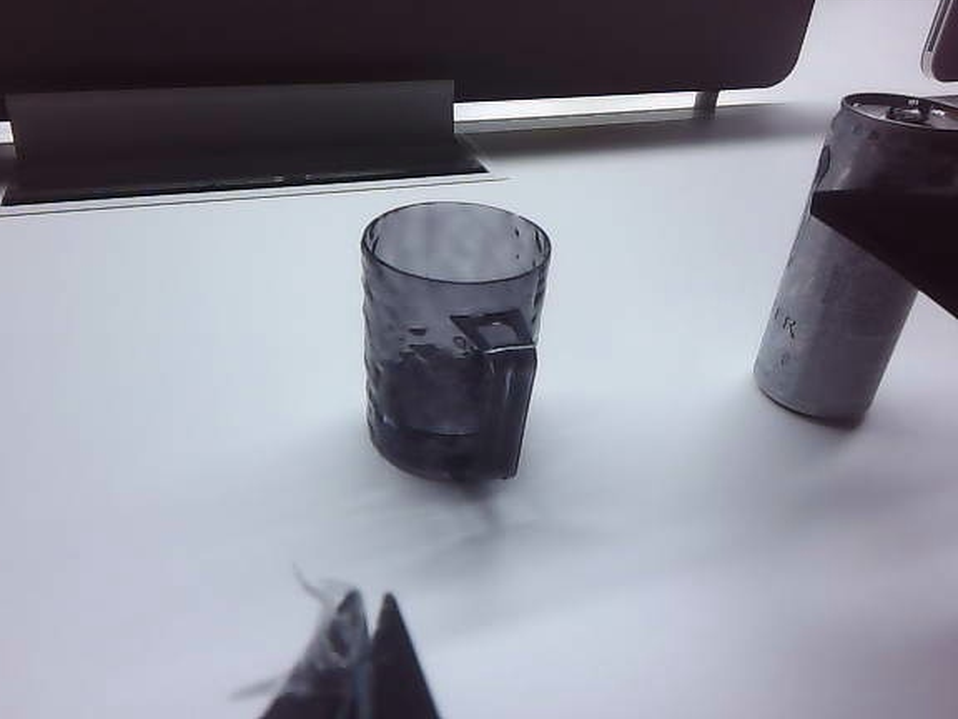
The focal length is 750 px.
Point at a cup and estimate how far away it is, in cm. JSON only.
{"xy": [449, 332], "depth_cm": 28.1}
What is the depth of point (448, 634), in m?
0.259
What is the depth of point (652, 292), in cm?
47.5
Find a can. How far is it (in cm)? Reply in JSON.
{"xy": [842, 307], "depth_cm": 34.1}
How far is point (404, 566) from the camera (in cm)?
28.2
